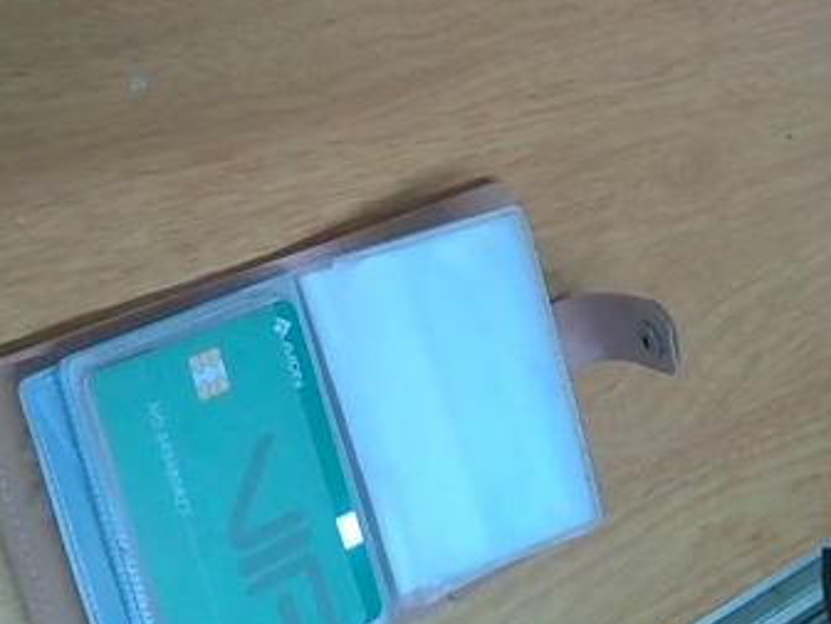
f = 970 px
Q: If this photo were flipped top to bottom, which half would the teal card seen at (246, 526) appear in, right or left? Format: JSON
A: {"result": "left"}
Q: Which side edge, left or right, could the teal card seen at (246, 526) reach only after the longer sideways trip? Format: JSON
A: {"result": "right"}
